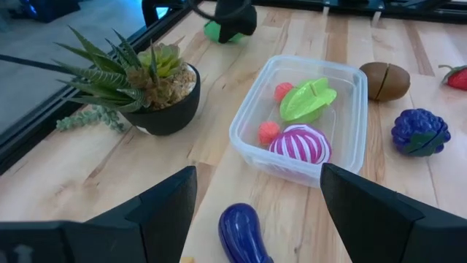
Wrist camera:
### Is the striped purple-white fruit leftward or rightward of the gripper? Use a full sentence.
Measured against the claw, the striped purple-white fruit lies right.

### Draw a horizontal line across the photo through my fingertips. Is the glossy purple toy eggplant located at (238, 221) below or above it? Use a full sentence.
The glossy purple toy eggplant located at (238, 221) appears below the fingertips in the photo.

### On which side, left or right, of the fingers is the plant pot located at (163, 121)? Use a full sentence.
With respect to the fingers, the plant pot is located on the left.

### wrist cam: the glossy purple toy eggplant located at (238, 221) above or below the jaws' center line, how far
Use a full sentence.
Aligning the fingers with the glossy purple toy eggplant located at (238, 221), as seen in the wrist camera, takes a vertical move of 76 mm down.

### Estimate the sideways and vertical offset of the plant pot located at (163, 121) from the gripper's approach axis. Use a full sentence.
Aligning the claw with the plant pot located at (163, 121) in the gripper's frame takes 91 mm to the left and 20 mm down.

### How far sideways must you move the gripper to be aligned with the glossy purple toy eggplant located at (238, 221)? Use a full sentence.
Laterally, the glossy purple toy eggplant located at (238, 221) lies away from the gripper tips by 8 mm to the left.

